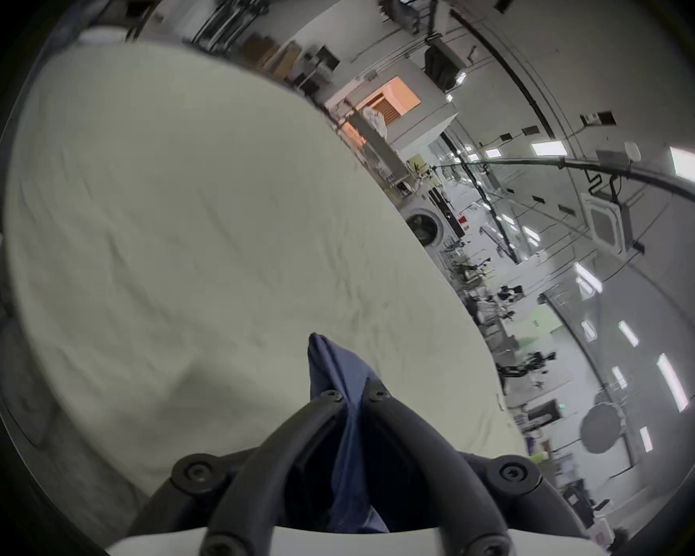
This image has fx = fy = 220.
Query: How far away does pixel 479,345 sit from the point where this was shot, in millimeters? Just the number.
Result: 1100
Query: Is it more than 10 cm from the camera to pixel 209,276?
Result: yes
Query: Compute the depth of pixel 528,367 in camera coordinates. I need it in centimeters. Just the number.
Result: 327.2
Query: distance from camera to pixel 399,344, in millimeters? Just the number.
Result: 377
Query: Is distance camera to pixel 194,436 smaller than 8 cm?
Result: no
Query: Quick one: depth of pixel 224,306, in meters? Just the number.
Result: 0.174
